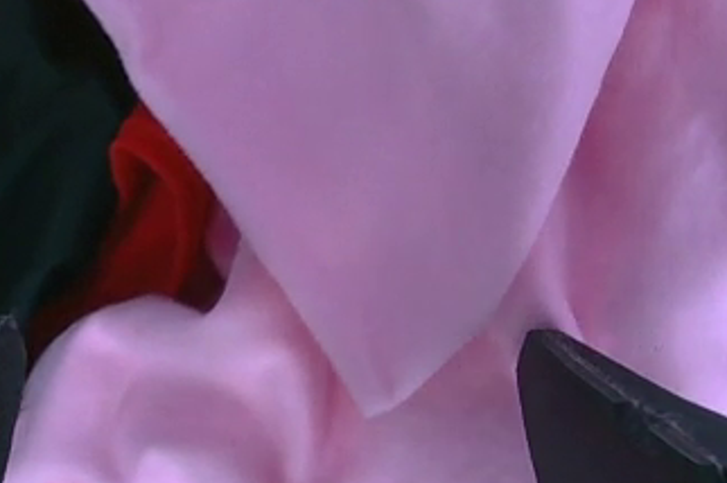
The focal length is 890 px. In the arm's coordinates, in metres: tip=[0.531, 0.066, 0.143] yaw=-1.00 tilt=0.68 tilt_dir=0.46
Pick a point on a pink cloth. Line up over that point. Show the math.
Pink cloth: pixel (538, 3)
Spot straight below the gripper: (272, 316)
Gap right in the picture ≈ 0.039 m
Gap up in the picture ≈ 0.055 m
Picture right, in the arm's axes = (cos(yaw), sin(yaw)) = (cos(-1.00), sin(-1.00)) = (0.540, -0.841)
Picture up, in the arm's axes = (-sin(yaw), cos(yaw)) = (0.841, 0.540)
Move = gap right × picture right + gap up × picture up = 0.039 × (0.540, -0.841) + 0.055 × (0.841, 0.540) = (0.067, -0.003) m
Goal = tip + move = (0.531, 0.066) + (0.067, -0.003) = (0.598, 0.063) m
Length of the move = √(0.067² + (-0.003)²) = 0.067 m
Lined up before the move (within 0.02 m)? 0.067 ≥ 0.02, so no
